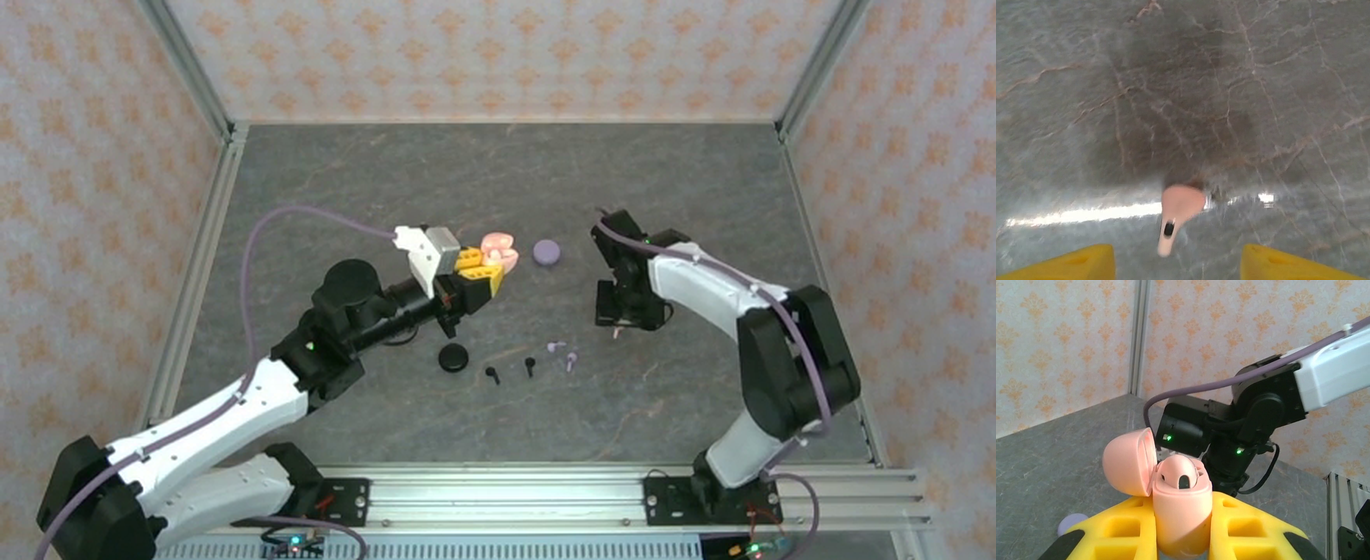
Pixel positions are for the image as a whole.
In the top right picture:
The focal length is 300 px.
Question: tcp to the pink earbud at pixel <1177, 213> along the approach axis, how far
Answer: 2.1 cm.

